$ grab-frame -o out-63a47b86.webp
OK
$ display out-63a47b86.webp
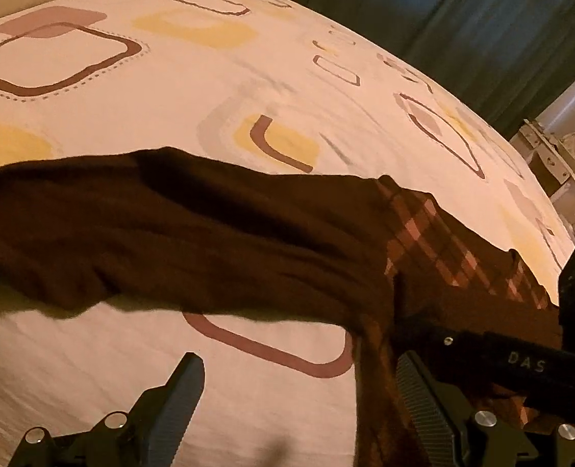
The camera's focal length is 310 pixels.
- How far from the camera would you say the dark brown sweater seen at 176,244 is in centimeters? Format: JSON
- {"result_cm": 16.7}
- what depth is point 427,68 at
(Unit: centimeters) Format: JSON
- {"result_cm": 229.2}
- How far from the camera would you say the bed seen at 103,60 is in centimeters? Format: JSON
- {"result_cm": 28.2}
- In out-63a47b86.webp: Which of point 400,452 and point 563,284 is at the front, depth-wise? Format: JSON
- {"result": "point 400,452"}
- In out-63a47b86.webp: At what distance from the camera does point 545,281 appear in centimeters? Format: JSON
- {"result_cm": 42.9}
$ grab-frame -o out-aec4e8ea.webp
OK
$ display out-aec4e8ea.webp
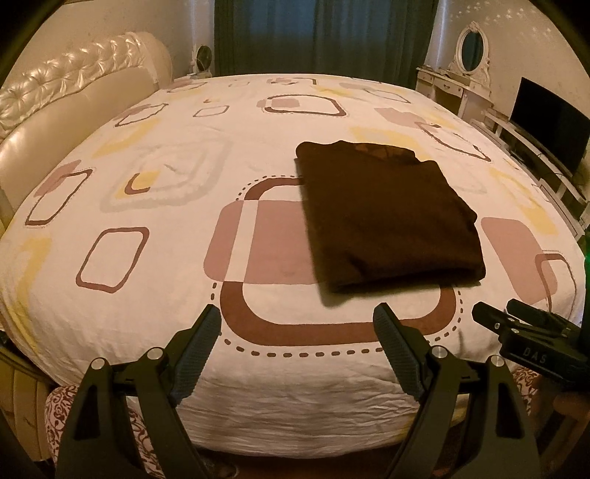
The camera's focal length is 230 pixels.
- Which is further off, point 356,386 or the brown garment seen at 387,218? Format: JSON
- {"result": "brown garment seen at 387,218"}
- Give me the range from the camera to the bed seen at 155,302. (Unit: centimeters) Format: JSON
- {"result_cm": 17.9}
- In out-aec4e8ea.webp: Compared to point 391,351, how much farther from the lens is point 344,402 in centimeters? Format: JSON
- {"result_cm": 5.0}
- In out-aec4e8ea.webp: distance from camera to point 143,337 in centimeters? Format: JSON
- {"result_cm": 15.6}
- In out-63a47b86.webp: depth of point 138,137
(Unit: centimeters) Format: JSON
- {"result_cm": 22.4}
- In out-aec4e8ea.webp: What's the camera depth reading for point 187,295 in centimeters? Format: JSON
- {"result_cm": 18.7}
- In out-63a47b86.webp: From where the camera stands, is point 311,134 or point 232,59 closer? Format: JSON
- {"result": "point 311,134"}
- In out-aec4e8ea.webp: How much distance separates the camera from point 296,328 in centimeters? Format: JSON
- {"result_cm": 17.3}
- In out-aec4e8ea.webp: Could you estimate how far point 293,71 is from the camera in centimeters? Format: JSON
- {"result_cm": 206.3}
